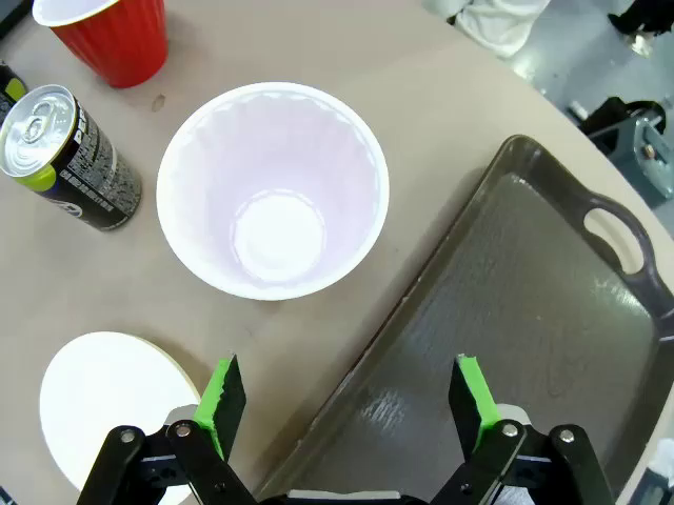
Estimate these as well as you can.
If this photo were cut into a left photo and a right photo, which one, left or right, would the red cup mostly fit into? Left
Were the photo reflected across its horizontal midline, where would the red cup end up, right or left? Left
